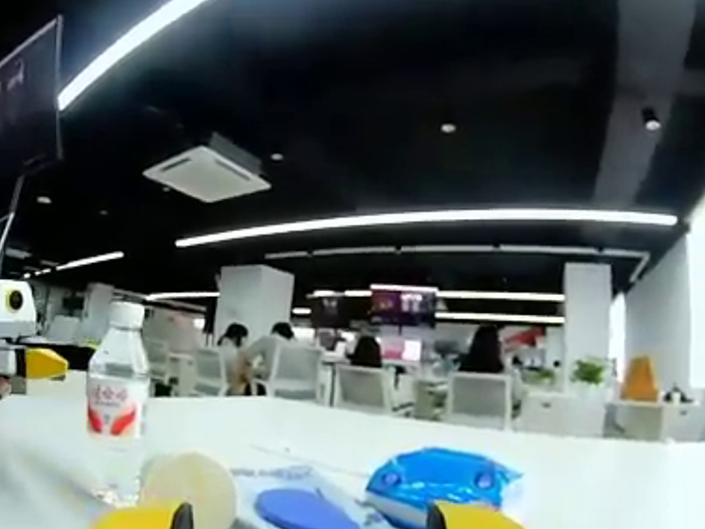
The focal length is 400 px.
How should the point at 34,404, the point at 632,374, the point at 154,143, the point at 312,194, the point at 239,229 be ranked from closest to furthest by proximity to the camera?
1. the point at 34,404
2. the point at 632,374
3. the point at 154,143
4. the point at 312,194
5. the point at 239,229

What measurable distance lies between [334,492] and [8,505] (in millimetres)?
309

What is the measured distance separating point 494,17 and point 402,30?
585 millimetres

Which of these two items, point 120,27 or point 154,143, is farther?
point 154,143

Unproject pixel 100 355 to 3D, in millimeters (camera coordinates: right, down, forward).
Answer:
(-221, 73, 294)

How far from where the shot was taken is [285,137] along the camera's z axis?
3.43m

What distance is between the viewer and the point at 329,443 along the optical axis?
654 mm

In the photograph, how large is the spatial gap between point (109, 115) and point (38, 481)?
3589 mm

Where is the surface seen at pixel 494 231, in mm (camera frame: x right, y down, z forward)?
(1727, -441, 4682)

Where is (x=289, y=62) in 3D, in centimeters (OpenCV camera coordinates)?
(-39.4, -144.3, 255.2)

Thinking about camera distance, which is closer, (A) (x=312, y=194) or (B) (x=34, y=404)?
(B) (x=34, y=404)

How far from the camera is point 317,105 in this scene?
300.0 cm

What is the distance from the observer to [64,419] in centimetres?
50.7

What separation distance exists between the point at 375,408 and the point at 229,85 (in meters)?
2.65

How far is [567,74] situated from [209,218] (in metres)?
4.29

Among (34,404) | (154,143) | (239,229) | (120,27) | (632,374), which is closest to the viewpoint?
(34,404)

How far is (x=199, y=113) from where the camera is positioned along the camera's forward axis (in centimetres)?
304.3

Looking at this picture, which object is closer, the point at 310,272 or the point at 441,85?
the point at 441,85

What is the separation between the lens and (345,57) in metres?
2.48

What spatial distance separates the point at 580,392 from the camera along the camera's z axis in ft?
9.56

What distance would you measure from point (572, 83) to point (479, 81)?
703mm

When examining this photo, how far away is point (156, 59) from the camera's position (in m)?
2.39

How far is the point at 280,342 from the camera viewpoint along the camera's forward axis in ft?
10.56
